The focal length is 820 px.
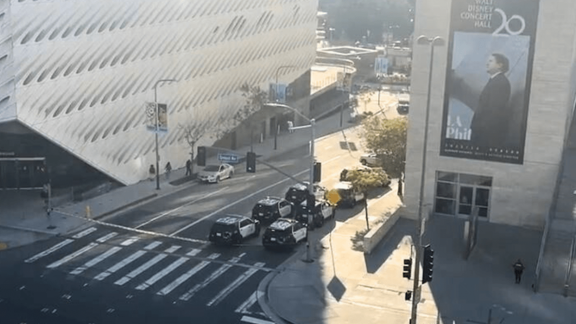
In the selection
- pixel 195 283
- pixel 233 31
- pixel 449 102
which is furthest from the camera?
pixel 233 31

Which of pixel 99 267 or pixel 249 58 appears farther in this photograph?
pixel 249 58

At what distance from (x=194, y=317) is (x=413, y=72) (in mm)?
22492

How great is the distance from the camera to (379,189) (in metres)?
57.8

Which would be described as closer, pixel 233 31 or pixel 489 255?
pixel 489 255

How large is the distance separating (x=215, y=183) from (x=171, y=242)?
14.6 metres

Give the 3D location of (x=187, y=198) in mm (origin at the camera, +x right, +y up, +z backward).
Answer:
(-6651, -2441, -54289)

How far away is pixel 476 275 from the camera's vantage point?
130ft

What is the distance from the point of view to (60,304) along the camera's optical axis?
114 ft

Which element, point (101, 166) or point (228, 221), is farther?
point (101, 166)

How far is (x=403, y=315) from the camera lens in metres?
34.5

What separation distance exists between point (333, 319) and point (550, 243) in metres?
14.2

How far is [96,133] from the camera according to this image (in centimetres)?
5460

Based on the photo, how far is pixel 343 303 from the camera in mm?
35679

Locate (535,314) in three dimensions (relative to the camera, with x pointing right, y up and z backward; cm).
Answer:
(1061, -653, -3511)

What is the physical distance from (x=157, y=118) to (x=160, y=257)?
52.7 ft

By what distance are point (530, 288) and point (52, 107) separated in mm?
30131

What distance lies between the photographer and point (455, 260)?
41.8 metres

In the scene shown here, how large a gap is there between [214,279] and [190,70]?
27968 mm

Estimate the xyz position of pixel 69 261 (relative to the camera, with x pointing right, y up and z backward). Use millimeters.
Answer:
(-10906, -4961, -40771)

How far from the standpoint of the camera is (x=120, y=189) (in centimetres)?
5643

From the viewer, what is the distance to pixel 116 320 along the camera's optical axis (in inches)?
1308

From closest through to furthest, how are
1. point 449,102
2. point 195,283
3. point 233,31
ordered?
1. point 195,283
2. point 449,102
3. point 233,31
